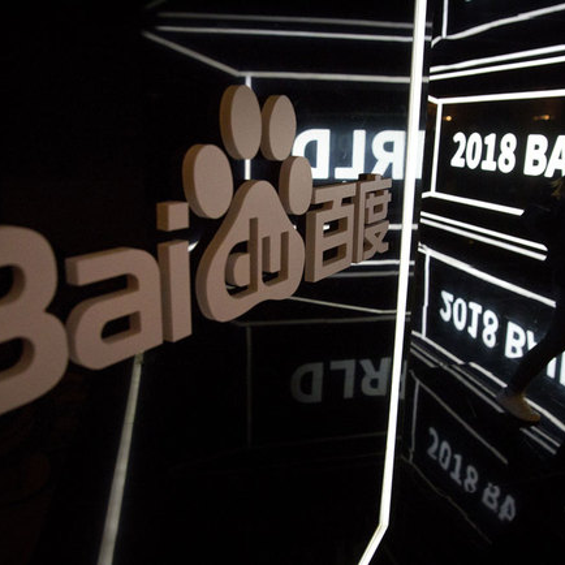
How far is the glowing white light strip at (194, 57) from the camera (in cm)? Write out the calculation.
Endpoints: (143, 33), (243, 76)
Real span: about 25.6 cm
Span in the image = sqrt((243 - 143)^2 + (76 - 33)^2) = 109 px
Focal length: about 520 px
Depth = focal length * real span / span in the image = 520 * 25.6 / 109 = 122.1 cm
